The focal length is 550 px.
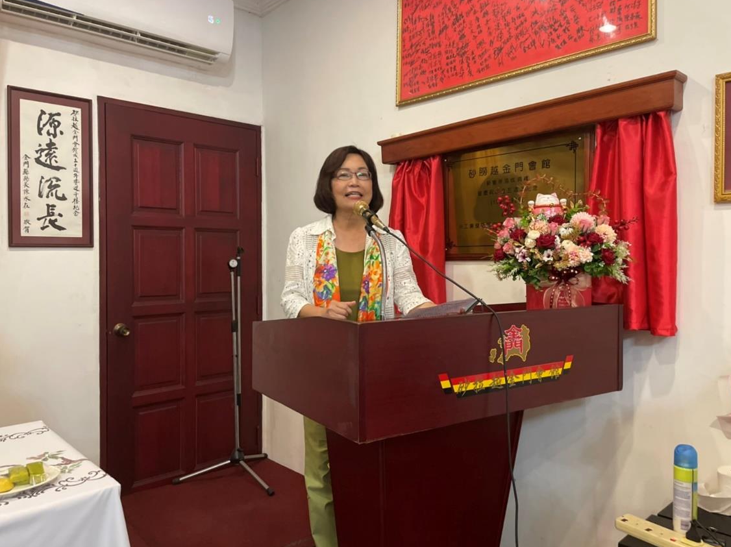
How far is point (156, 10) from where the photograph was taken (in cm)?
289

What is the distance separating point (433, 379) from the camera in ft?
3.85

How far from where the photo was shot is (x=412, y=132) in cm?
261

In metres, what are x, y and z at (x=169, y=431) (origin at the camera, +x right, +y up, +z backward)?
(-1.13, -0.92, -3.18)

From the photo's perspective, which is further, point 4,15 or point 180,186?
point 180,186

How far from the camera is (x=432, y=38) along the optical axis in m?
2.50

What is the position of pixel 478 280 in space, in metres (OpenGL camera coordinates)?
(0.48, -0.03, -2.34)

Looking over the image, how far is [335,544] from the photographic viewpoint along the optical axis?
207 centimetres

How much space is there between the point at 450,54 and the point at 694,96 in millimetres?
1042

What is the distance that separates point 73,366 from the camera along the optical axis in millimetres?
2888

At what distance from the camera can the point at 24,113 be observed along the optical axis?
8.84ft

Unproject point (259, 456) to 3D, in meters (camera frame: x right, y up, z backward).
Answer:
(-0.67, -1.16, -3.47)

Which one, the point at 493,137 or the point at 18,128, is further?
the point at 18,128

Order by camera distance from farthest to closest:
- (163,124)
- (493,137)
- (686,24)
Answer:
1. (163,124)
2. (493,137)
3. (686,24)

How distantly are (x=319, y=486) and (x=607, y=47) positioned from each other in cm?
190

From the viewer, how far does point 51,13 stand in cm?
263

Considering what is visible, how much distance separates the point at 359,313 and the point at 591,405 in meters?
0.91

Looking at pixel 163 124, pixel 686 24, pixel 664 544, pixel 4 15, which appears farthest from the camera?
pixel 163 124

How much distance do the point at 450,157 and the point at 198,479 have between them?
2.31m

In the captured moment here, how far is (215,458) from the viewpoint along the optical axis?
3366 millimetres

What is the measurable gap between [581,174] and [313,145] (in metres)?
1.68

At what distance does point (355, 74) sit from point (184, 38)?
3.18 ft

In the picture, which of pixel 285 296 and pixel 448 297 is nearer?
pixel 285 296
